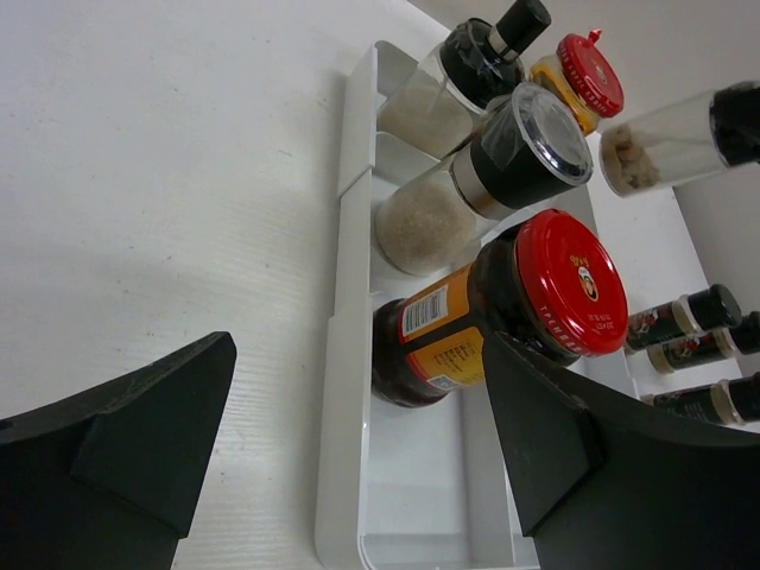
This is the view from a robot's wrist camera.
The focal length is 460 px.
Input: The distance from the gripper fingertips to the white divided plastic tray seen at (412, 495) is what in inches?
Output: 6.3
Input: Does the black cap seen at (714, 305) lie closer than 30in to the tips of the claw?
Output: Yes.
